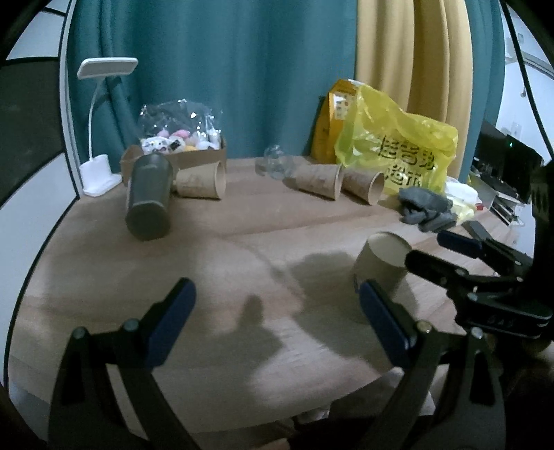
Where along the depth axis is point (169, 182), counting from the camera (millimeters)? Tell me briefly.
The distance between the lens and point (169, 182) is 315 mm.
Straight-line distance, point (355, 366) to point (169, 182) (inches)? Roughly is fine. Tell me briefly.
Going straight from point (355, 366) to point (169, 182) covers 14 in.
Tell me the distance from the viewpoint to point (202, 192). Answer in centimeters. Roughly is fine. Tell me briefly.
The range from the camera to point (202, 192) is 36 cm.
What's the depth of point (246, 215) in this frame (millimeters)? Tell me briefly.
Point (246, 215) sits 352 mm from the camera.
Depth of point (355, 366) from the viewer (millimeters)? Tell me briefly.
Measured from the camera, point (355, 366) is 159 mm away.
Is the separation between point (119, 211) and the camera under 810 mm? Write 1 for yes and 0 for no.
1
